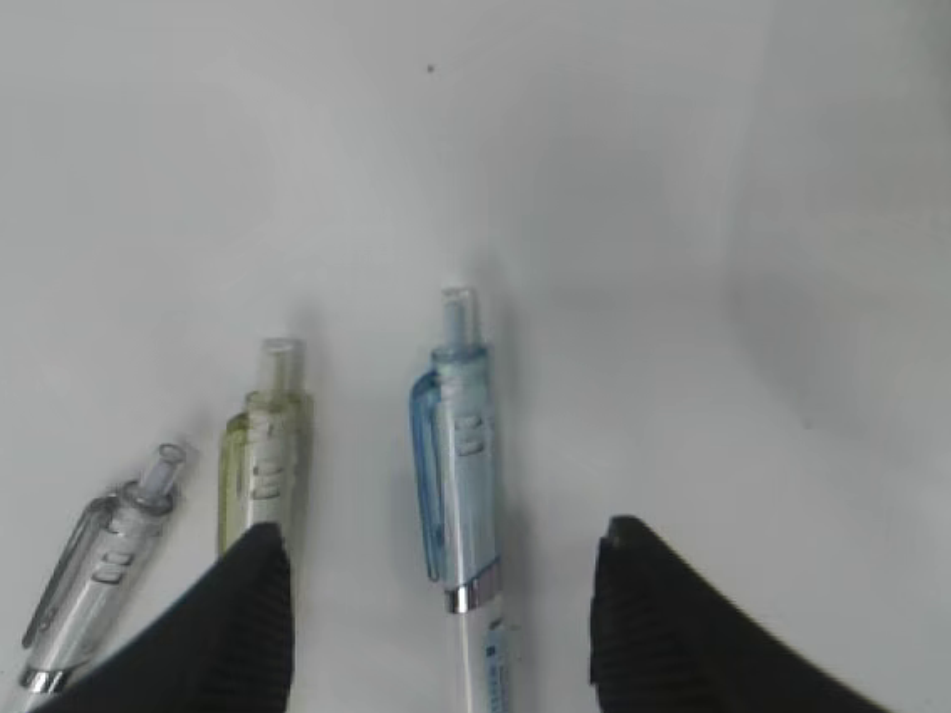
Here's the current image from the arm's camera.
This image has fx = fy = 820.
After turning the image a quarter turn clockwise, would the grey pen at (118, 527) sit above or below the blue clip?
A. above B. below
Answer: A. above
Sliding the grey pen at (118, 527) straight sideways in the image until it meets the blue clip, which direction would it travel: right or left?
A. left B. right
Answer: B. right
